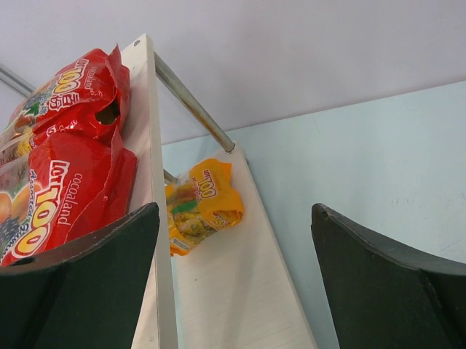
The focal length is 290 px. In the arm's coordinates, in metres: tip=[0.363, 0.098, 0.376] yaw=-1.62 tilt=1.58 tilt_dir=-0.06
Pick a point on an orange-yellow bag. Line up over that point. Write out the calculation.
Orange-yellow bag: pixel (204, 205)
Spot straight below the gripper: (368, 331)
Gap right in the image ≈ -0.189 m
Gap up in the image ≈ 0.192 m
Image right, in the arm's axes = (cos(yaw), sin(yaw)) = (cos(-1.62), sin(-1.62)) = (-0.049, -0.999)
Image up, in the arm's axes = (-sin(yaw), cos(yaw)) = (0.999, -0.049)
Move = gap right × image right + gap up × image up = -0.189 × (-0.049, -0.999) + 0.192 × (0.999, -0.049) = (0.201, 0.179) m
Goal = tip + move = (0.363, 0.098) + (0.201, 0.179) = (0.564, 0.277) m
Length of the move = √(0.201² + 0.179²) = 0.269 m
Lined up already (within 0.02 m)? 0.269 ≥ 0.02, so no
